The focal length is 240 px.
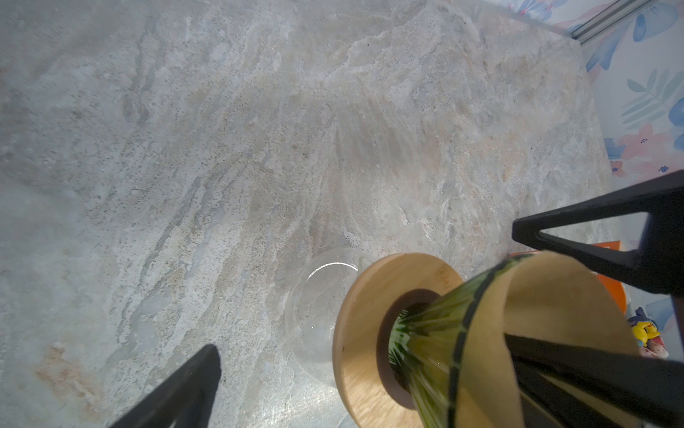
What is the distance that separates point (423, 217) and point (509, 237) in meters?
0.17

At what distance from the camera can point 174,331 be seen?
0.636 ft

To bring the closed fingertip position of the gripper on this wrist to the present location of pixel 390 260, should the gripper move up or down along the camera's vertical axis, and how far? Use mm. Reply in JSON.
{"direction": "up", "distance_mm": 28}

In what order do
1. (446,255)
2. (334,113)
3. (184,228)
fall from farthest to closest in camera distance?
(446,255) → (334,113) → (184,228)

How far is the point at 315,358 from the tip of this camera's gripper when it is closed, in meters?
0.16

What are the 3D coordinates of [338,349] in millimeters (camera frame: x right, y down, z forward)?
(1, 61, 120)

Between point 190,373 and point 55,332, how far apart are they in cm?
17.9

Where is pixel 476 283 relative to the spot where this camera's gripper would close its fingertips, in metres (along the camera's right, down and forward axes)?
(0.050, -0.030, -0.010)

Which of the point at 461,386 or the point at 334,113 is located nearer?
the point at 461,386

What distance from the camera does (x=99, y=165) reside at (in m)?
0.19

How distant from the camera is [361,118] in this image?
0.29m

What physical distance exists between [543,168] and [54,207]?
64.1 cm

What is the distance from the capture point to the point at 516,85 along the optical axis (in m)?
0.43

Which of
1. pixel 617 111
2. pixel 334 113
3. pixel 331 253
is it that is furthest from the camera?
pixel 617 111

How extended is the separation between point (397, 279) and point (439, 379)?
0.201 ft

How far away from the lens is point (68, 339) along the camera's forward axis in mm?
170

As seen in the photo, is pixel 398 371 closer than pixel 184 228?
Yes

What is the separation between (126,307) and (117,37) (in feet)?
0.70

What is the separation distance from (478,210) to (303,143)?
27.0 centimetres

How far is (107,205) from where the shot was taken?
188 mm

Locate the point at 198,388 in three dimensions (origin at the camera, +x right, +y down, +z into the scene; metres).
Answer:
(-0.046, 0.053, 0.080)

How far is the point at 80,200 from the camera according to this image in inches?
7.19

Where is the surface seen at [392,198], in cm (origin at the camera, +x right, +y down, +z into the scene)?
(6.9, -2.3, 29.5)

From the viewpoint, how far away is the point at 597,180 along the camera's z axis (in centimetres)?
50.4

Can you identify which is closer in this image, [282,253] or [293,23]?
[282,253]

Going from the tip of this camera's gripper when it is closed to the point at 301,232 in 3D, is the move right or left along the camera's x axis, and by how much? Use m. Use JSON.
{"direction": "left", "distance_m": 0.035}

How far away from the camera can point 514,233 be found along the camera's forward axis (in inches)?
6.78
